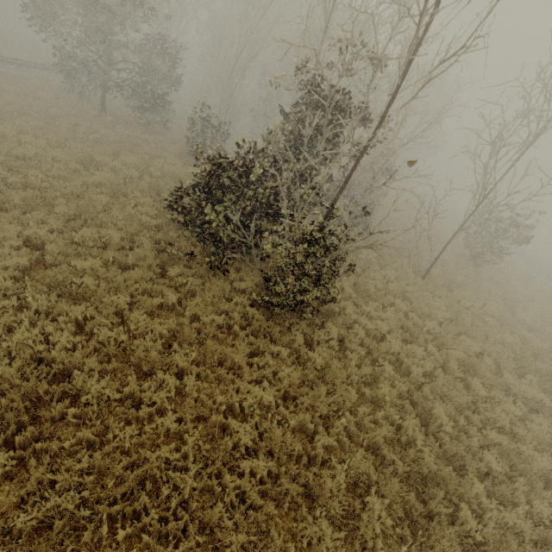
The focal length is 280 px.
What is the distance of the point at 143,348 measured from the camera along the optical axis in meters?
5.43

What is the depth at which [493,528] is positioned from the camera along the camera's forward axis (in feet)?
16.9

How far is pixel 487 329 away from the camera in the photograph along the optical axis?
38.7 ft

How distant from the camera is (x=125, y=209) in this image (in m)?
9.70

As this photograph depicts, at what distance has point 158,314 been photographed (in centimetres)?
692

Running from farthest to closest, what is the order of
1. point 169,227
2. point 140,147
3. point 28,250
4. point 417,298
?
point 140,147 > point 417,298 > point 169,227 > point 28,250

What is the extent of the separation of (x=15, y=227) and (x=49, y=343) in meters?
4.01

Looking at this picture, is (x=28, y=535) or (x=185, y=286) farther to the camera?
(x=185, y=286)

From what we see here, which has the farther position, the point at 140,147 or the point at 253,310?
the point at 140,147

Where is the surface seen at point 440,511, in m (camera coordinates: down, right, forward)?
(4.24, 2.96, 4.96)

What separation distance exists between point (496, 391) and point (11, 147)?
19119 millimetres

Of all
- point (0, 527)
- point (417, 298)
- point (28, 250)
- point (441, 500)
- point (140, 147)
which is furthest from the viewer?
point (140, 147)

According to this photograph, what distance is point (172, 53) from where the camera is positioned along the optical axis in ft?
61.3

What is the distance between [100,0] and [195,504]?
69.8 feet

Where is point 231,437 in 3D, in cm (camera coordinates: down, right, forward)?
(293, -81, 501)

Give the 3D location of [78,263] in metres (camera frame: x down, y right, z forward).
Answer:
(-0.30, -4.76, 6.64)

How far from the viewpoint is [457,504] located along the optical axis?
5.47 metres

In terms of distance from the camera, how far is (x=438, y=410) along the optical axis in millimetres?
6535

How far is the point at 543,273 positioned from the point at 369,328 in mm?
27791

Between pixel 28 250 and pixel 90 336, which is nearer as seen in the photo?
pixel 90 336

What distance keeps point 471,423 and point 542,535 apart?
258 cm

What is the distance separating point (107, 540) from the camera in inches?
139

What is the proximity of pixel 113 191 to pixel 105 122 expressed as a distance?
1060cm
